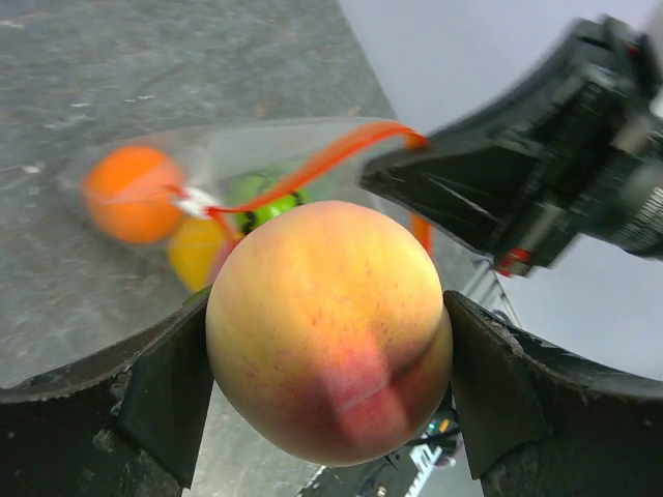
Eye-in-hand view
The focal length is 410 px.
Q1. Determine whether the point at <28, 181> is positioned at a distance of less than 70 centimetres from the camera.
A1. Yep.

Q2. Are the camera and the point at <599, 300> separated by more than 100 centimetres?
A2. Nope.

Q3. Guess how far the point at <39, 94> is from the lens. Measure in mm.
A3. 332

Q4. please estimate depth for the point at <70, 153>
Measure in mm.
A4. 336

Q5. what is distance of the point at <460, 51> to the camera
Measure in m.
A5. 0.601

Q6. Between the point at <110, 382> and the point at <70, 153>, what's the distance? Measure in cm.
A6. 33.6

